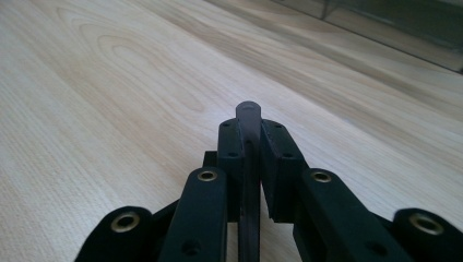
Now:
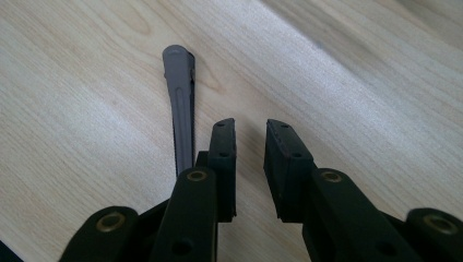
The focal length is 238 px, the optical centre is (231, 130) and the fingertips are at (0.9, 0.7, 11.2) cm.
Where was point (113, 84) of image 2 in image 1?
[165, 148]
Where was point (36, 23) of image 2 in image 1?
[111, 103]
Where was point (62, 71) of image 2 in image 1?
[122, 137]
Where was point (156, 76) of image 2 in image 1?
[205, 143]
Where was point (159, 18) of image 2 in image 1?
[212, 101]
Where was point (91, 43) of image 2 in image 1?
[152, 117]
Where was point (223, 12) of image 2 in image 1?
[265, 98]
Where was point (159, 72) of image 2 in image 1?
[209, 139]
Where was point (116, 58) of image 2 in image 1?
[171, 128]
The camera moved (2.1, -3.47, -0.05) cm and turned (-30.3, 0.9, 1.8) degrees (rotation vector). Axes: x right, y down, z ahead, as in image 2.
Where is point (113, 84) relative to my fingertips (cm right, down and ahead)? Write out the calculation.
Match in image 1: (165, 148)
Lens distortion: small
With the camera's turn undone = (165, 148) rotated by (30.3, -0.9, -1.8) degrees = (152, 16)
Parallax in y = 16 - 84 = -68 px
Pixels from centre = 16 - 130 = -114 px
Depth = (focal length * move down - pixels from centre * move ahead) / parallax = (238 * (-3.47) - (-114) * (-0.05)) / (-68) = (-825.86 - 5.7) / (-68) = -831.56 / (-68) = 12.2 cm
Right of the camera = (x - centre x) * depth / focal length = (113 - 231) * 12.2 / 238 = -6.0 cm
Down from the camera = (y - centre y) * depth / focal length = (84 - 130) * 12.2 / 238 = -2.4 cm
From the fingertips = (right, down, depth) - fingertips = (-6.0, -2.4, 12.2) - (0.9, 0.7, 11.2) = (-6.9, -3.1, 1.0) cm
Between the fingers? no
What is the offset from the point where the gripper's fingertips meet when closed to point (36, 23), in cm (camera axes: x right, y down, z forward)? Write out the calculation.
Match in image 1: (111, 103)
Lens distortion: small
With the camera's turn undone = (111, 103) rotated by (30.3, -0.9, -1.8) degrees = (74, -43)
Parallax in y = -43 - 23 = -66 px
Pixels from centre = -43 - 130 = -173 px
Depth = (focal length * move down - pixels from centre * move ahead) / parallax = (238 * (-3.47) - (-173) * (-0.05)) / (-66) = (-825.86 - 8.65) / (-66) = -834.51 / (-66) = 12.6 cm
Right of the camera = (x - centre x) * depth / focal length = (36 - 231) * 12.6 / 238 = -10.3 cm
Down from the camera = (y - centre y) * depth / focal length = (23 - 130) * 12.6 / 238 = -5.7 cm
From the fingertips = (right, down, depth) - fingertips = (-10.3, -5.7, 12.6) - (0.9, 0.7, 11.2) = (-11.2, -6.4, 1.4) cm
Between the fingers? no
